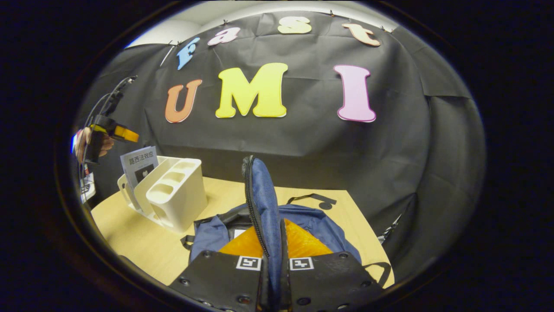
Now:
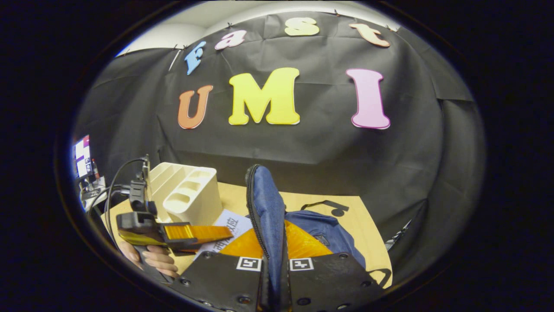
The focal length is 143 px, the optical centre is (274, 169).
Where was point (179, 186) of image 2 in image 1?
[163, 177]
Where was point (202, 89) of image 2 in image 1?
[191, 83]
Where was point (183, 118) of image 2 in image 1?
[171, 112]
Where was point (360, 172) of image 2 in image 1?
[346, 165]
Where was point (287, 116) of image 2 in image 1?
[273, 109]
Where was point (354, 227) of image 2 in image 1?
[343, 220]
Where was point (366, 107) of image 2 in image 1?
[352, 101]
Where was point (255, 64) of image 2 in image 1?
[245, 59]
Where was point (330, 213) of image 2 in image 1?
[317, 206]
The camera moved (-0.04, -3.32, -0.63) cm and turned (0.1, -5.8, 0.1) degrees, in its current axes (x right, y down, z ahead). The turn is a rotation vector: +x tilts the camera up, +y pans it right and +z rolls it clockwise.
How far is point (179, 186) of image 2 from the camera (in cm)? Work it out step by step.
In image 1: (163, 177)
Lens distortion: too large to triangulate
Depth ≈ 37.5 cm
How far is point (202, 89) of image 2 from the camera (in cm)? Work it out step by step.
In image 1: (191, 83)
Lens distortion: too large to triangulate
Depth ≈ 61.0 cm
